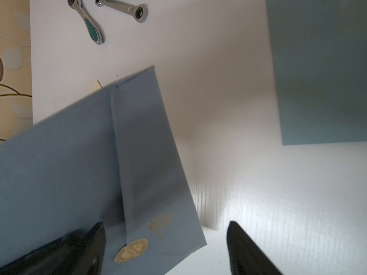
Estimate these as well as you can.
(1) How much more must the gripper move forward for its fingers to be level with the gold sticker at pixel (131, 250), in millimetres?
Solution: 22 millimetres
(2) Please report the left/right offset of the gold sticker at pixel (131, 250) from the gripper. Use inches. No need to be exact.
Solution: left: 1 inch
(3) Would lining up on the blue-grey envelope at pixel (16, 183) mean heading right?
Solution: no
